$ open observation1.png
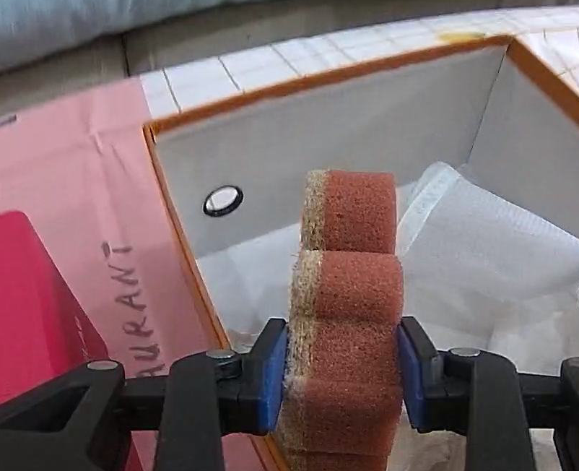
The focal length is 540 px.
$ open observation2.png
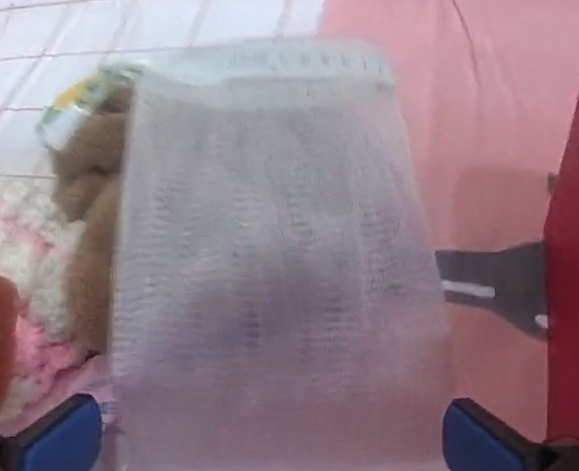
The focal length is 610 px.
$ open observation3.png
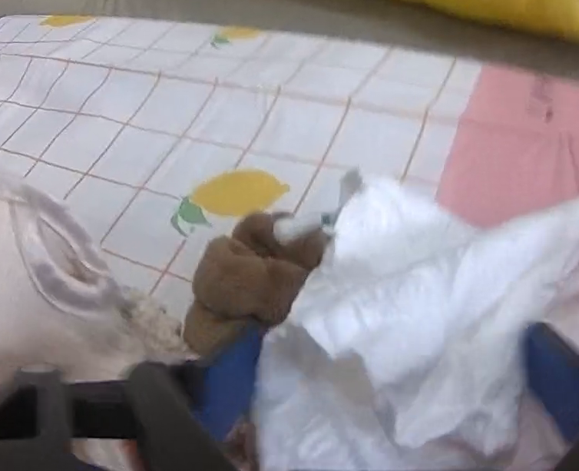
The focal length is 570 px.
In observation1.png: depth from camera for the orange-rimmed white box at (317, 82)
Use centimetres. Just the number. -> 25.5
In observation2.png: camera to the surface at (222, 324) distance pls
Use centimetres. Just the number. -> 16.4
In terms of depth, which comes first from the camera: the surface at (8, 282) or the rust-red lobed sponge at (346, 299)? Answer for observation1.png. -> rust-red lobed sponge at (346, 299)
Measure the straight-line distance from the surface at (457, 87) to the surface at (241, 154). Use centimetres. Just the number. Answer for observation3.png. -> 15.2
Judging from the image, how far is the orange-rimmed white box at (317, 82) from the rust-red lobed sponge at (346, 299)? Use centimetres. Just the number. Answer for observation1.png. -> 14.3
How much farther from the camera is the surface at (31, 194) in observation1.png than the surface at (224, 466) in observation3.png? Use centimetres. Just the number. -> 29.3
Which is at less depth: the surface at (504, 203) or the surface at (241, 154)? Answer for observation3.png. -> surface at (504, 203)
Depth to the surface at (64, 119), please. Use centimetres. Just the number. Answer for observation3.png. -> 41.1
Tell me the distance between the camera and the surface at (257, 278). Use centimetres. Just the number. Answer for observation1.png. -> 32.3
